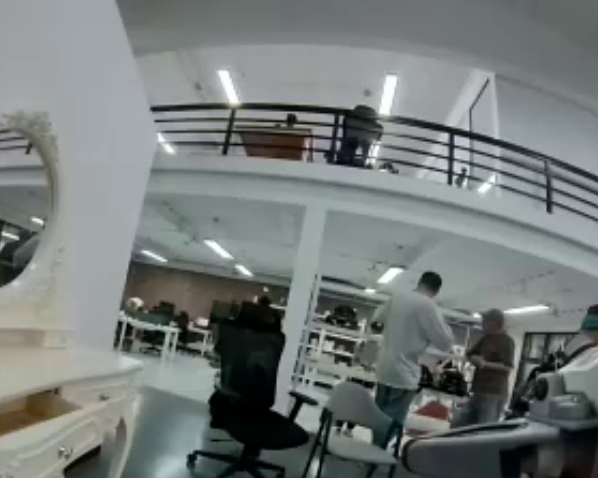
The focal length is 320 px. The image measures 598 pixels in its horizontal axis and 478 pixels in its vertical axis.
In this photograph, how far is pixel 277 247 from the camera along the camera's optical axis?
5.663 meters

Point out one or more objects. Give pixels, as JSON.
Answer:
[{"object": "drawer", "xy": [22, 425]}]

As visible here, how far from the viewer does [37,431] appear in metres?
0.404

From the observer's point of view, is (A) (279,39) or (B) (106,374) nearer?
(B) (106,374)

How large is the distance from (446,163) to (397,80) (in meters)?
2.027

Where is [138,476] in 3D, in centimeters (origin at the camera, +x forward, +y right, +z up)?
(137.8, -89.5, -137.7)

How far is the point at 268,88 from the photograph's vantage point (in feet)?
18.742

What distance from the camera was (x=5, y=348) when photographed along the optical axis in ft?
2.468

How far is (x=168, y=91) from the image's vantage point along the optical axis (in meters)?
5.329

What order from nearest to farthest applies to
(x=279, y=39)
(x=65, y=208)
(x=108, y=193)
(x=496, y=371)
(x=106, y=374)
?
(x=106, y=374)
(x=65, y=208)
(x=108, y=193)
(x=496, y=371)
(x=279, y=39)

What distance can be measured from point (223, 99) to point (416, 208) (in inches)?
149.21

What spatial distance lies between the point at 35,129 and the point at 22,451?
3.579 feet

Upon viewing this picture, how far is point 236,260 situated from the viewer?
5573 millimetres

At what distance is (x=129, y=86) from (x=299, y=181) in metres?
2.492

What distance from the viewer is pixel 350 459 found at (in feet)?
5.122

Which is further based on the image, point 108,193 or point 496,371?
point 496,371

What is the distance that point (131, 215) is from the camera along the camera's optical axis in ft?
5.743

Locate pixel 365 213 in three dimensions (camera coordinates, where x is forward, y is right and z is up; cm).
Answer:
(389.7, 76.1, 30.2)
